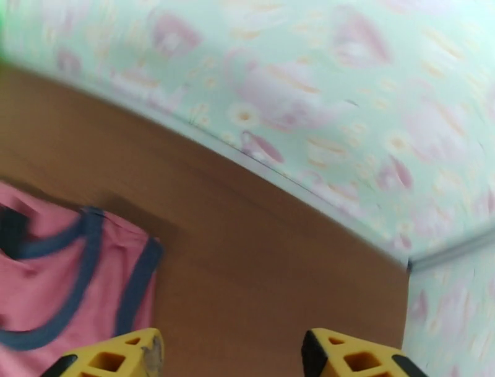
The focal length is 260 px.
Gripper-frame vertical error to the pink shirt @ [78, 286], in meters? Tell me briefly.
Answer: It's 0.067 meters down.
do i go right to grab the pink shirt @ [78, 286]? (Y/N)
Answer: N
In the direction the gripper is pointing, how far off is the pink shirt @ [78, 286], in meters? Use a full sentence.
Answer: The remaining forward travel before the fingers are even with the pink shirt @ [78, 286] is 0.078 meters.
